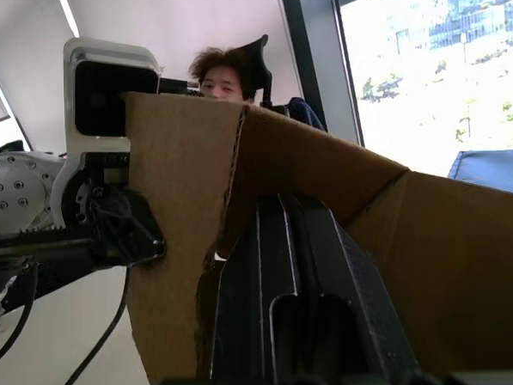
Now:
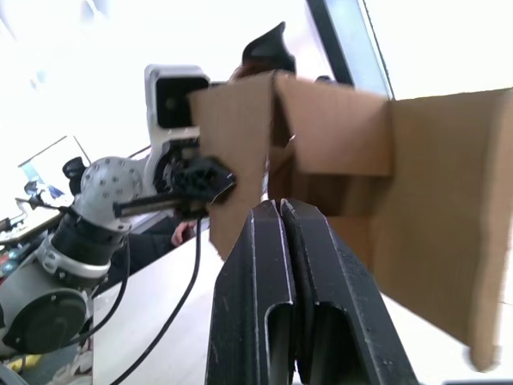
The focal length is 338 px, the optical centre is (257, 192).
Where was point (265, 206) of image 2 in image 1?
on the gripper
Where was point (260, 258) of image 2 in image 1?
on the gripper
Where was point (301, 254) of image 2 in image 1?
on the gripper
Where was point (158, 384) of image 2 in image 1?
out of view
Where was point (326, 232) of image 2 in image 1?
on the gripper
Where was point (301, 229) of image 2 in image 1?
on the gripper
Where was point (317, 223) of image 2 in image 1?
on the gripper
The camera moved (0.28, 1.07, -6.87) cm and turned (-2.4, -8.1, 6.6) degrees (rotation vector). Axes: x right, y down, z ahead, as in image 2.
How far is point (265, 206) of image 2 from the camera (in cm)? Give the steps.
In image 1: it moves with the camera, so can't triangulate
Depth by eye ≈ 8.6 cm
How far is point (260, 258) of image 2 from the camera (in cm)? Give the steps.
In image 1: it moves with the camera, so can't triangulate
Depth by eye ≈ 6.6 cm
